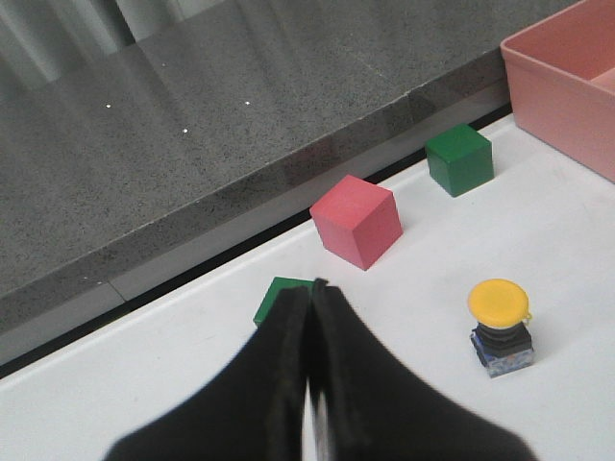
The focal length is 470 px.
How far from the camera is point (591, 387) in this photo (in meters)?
0.330

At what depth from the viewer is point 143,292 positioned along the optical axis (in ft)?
1.762

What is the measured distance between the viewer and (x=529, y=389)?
1.126ft

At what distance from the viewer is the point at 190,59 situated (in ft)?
2.655

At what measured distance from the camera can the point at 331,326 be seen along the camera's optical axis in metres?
0.096

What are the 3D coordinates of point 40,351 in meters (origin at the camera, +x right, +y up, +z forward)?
(-0.298, -0.159, 0.529)

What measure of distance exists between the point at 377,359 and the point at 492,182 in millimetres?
459

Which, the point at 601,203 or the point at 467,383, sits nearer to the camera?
the point at 467,383

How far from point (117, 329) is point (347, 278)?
260 mm

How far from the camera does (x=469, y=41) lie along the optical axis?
535 millimetres

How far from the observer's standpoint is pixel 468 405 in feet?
1.145

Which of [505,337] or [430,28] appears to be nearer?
[505,337]

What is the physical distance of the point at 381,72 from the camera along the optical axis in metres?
0.551

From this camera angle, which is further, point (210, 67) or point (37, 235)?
point (210, 67)

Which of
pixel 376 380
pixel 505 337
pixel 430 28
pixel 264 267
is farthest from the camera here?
pixel 430 28

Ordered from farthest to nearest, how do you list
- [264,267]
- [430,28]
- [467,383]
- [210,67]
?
[210,67]
[430,28]
[264,267]
[467,383]

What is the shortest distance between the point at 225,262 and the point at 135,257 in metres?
0.108

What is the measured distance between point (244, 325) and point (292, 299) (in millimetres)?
373

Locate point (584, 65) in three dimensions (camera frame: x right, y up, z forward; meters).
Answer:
(0.316, 0.164, 0.544)

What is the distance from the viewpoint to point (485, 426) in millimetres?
62

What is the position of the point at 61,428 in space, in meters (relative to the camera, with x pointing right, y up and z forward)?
(-0.231, -0.207, 0.446)

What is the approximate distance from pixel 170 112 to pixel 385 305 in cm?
41.7

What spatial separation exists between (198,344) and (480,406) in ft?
0.871
